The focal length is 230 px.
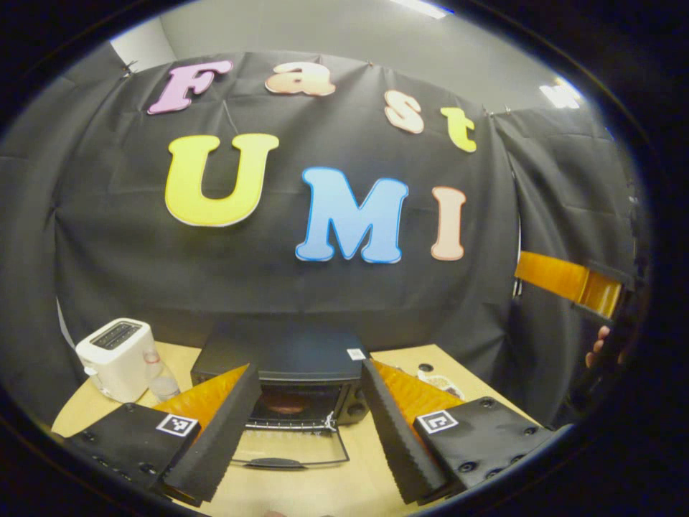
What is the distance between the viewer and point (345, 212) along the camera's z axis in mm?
678

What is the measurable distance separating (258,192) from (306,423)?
0.673m

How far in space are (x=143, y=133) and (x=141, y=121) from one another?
72mm

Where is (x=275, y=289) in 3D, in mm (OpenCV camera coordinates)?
(-204, 106, 654)

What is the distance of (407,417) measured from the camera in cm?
7.3

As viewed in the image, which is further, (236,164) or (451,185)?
(451,185)

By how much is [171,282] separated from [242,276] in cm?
23.7

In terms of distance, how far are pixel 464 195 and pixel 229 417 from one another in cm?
100.3

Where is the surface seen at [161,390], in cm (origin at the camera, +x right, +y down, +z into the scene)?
(-31.4, 27.6, 24.4)

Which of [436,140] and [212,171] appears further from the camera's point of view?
[436,140]

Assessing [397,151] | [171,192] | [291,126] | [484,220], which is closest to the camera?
[171,192]

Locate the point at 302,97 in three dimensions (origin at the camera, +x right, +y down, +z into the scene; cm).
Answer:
(-10.7, -61.5, 58.1)

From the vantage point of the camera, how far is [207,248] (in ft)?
1.852

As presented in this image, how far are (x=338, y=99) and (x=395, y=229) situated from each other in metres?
0.551

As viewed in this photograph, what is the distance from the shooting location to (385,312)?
0.787 m

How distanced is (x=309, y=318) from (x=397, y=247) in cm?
39.1

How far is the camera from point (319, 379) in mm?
340

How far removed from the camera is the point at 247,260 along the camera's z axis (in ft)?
2.005

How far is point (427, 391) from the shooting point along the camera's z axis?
9.5cm

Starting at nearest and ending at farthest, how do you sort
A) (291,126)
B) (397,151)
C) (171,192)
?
(171,192), (291,126), (397,151)

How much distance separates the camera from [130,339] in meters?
0.332

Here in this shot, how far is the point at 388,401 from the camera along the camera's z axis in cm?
8.9

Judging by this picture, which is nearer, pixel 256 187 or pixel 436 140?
pixel 256 187
